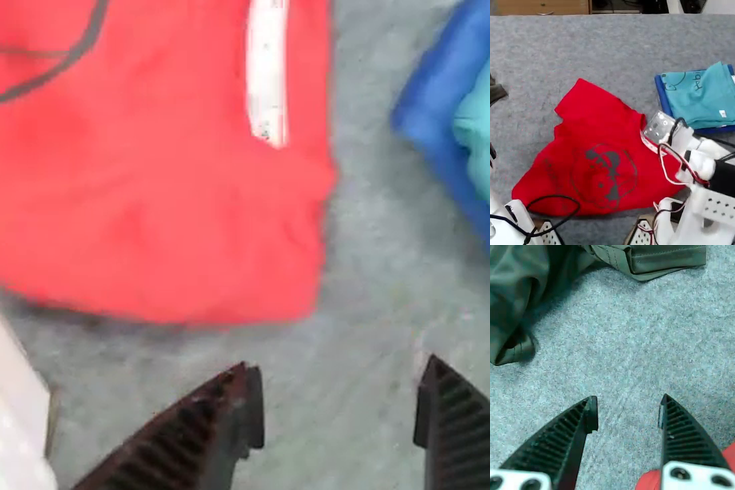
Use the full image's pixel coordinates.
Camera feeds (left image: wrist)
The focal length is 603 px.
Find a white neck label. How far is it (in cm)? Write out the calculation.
Pixel: (266, 66)
Edge pixels: (245, 66), (284, 67)
Size in pixels = √((284 − 245)² + (67 − 66)²) = 39 px
Actual size ≈ 1.4 cm
Depth = focal length × actual size ÷ size in pixels = 603 × 1.4 ÷ 39 = 21.6 cm
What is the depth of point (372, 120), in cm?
23.5
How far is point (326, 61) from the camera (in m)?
0.222
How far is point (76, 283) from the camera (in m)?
0.217
